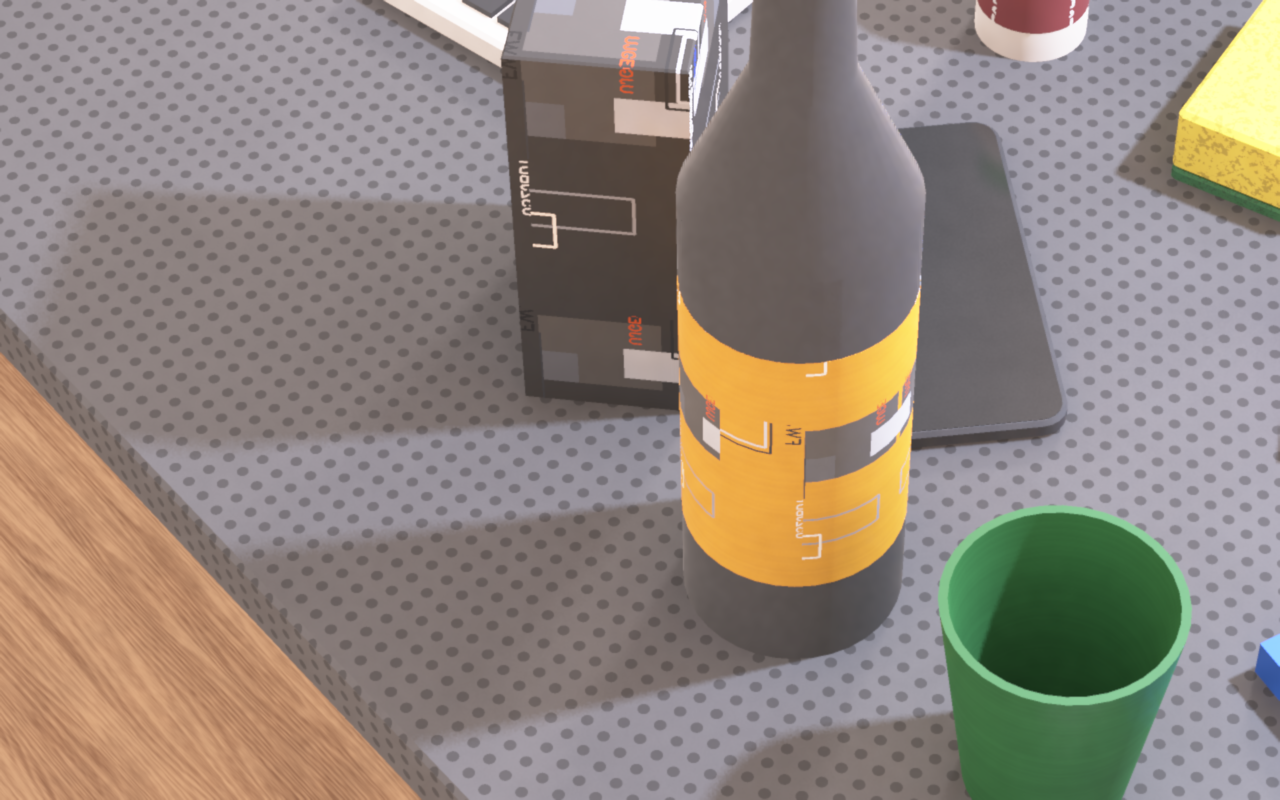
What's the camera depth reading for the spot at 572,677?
About 1109 millimetres
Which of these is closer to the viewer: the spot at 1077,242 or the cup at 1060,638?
The cup at 1060,638
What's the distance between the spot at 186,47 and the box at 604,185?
About 284 millimetres
